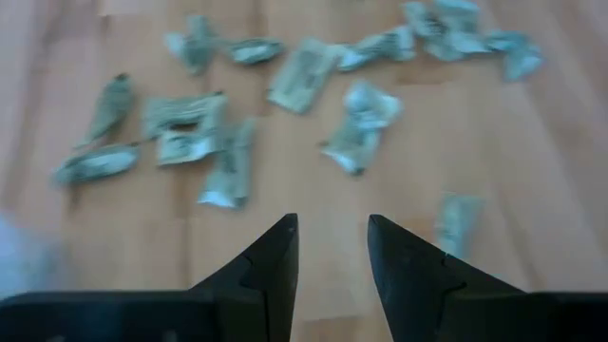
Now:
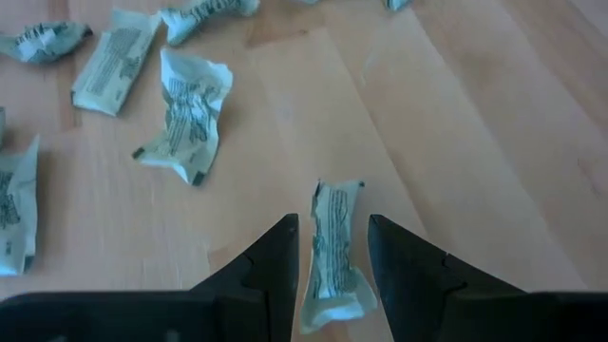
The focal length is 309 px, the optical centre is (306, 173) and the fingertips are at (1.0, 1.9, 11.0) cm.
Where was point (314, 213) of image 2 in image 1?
[444, 213]
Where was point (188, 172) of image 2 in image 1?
[355, 165]
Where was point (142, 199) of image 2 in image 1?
[318, 176]
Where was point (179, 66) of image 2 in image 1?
[363, 92]
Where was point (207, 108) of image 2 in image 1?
[374, 124]
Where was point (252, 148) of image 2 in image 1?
[398, 158]
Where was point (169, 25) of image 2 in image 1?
[343, 56]
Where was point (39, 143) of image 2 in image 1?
[251, 123]
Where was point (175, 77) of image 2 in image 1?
[357, 99]
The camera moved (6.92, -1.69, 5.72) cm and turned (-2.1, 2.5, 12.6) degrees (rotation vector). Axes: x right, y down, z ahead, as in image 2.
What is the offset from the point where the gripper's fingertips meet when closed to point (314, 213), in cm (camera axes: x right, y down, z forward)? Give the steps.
Same point in image 1: (444, 213)
Lens distortion: small
Corrected for the turn = (444, 213) rotated by (2.1, -2.5, -12.6) degrees = (432, 172)
Shift in x = 432 - 314 = 118 px
Pixels from centre = 432 - 306 = 126 px
Depth = (focal length * move right - pixels from centre * move ahead) / shift = (309 * 6.92 - 126 * 5.72) / 118 = (2138.28 - 720.72) / 118 = 1417.56 / 118 = 12.0 cm
Right of the camera = (x - centre x) * depth / focal length = (314 - 306) * 12.0 / 309 = 0.3 cm
Down from the camera = (y - centre y) * depth / focal length = (213 - 173) * 12.0 / 309 = 1.6 cm
From the fingertips = (right, down, depth) - fingertips = (0.3, 1.6, 12.0) - (1.0, 1.9, 11.0) = (-0.7, -0.3, 1.0) cm
If I closed now, would that point be between the fingertips? maybe
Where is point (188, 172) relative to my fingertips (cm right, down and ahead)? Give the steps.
Same point in image 1: (355, 165)
Lens distortion: small
Corrected for the turn = (355, 165) rotated by (2.1, -2.5, -12.6) degrees = (337, 145)
Shift in x = 337 - 188 = 149 px
Pixels from centre = 337 - 306 = 31 px
Depth = (focal length * move right - pixels from centre * move ahead) / shift = (309 * 6.92 - 31 * 5.72) / 149 = (2138.28 - 177.32) / 149 = 1960.96 / 149 = 13.2 cm
Right of the camera = (x - centre x) * depth / focal length = (188 - 306) * 13.2 / 309 = -5.0 cm
Down from the camera = (y - centre y) * depth / focal length = (172 - 173) * 13.2 / 309 = 0.0 cm
From the fingertips = (right, down, depth) - fingertips = (-5.0, 0.0, 13.2) - (1.0, 1.9, 11.0) = (-6.0, -1.9, 2.2) cm
If I closed now, would that point be between the fingertips? no
